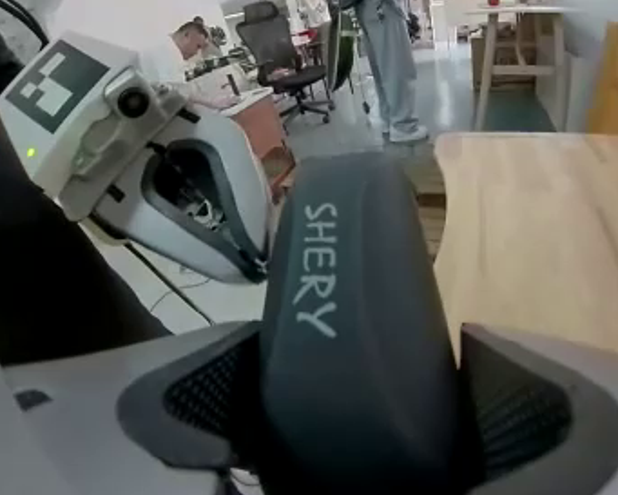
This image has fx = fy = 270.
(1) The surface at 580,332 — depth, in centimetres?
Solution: Depth: 24.7 centimetres.
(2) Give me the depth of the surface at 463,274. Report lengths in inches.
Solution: 14.7 inches from the camera.
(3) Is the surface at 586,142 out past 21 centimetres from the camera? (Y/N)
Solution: Y.
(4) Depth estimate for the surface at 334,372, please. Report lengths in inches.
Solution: Depth: 3.4 inches.
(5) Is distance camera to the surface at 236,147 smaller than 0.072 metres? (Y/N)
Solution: N.
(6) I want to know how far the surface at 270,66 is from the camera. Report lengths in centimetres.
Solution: About 190.9 centimetres from the camera.
